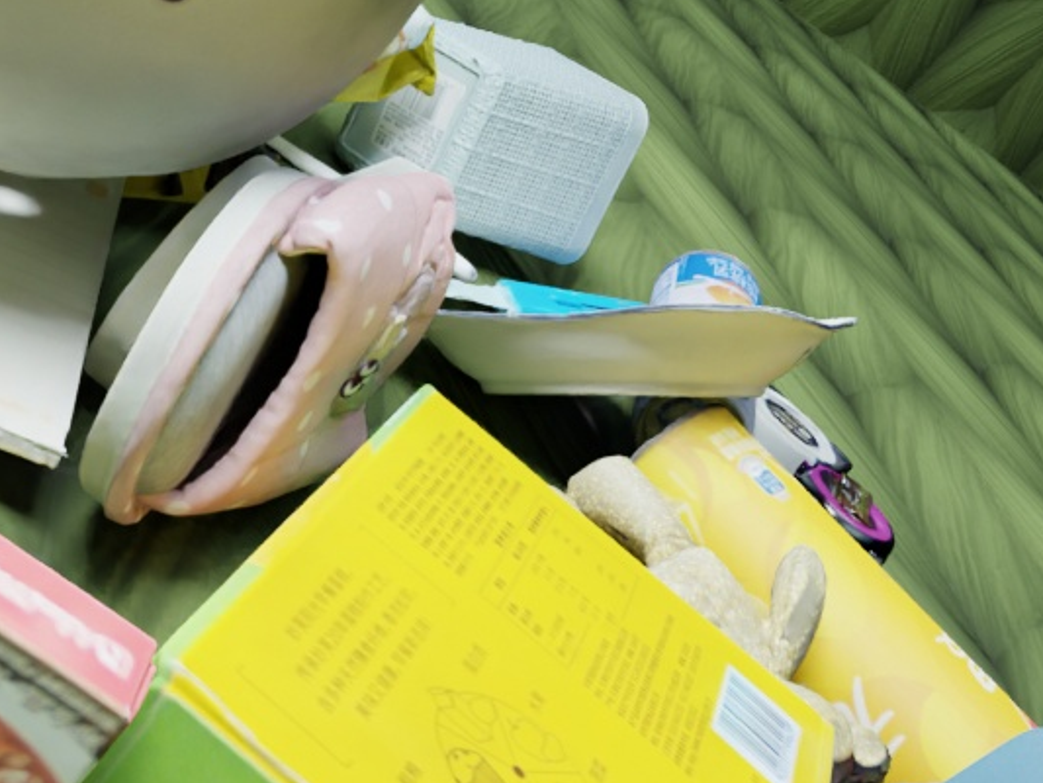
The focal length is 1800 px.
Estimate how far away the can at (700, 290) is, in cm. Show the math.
Opposite edges: (743, 262), (635, 435)
Real size ≈ 9.4 cm
Apparent size = √((743 - 635)² + (435 - 262)²) = 204 px
Distance from the camera = focal length · real size / apparent size = 1800 · 9.4 / 204 = 82.9 cm
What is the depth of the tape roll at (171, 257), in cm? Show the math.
Opposite edges: (259, 154), (88, 375)
Real size ≈ 8.5 cm
Apparent size = √((259 - 88)² + (375 - 154)²) = 279 px
Distance from the camera = focal length · real size / apparent size = 1800 · 8.5 / 279 = 54.8 cm
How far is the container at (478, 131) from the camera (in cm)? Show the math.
Opposite edges: (350, 107), (596, 233)
Real size ≈ 13.2 cm
Apparent size = √((596 - 350)² + (233 - 107)²) = 276 px
Distance from the camera = focal length · real size / apparent size = 1800 · 13.2 / 276 = 86.1 cm
